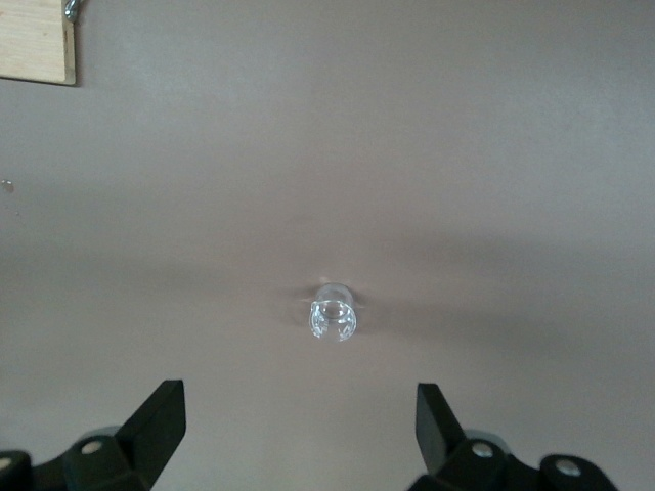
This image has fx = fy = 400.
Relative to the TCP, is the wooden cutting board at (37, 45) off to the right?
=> No.
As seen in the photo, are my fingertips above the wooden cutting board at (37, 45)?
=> No.
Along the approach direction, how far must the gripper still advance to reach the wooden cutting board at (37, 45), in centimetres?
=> 26.1 cm.
